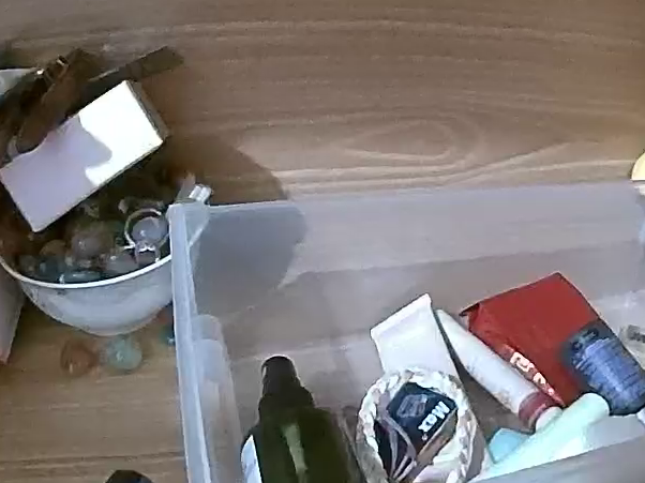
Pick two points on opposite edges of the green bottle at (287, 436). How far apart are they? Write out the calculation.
Real size ≈ 3.4 cm
Opposite edges: (244, 446), (339, 426)
Size in the image = √((339 − 244)² + (446 − 426)²) = 97 px
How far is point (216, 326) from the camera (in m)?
0.293
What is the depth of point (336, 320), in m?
0.316
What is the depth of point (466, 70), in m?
0.361
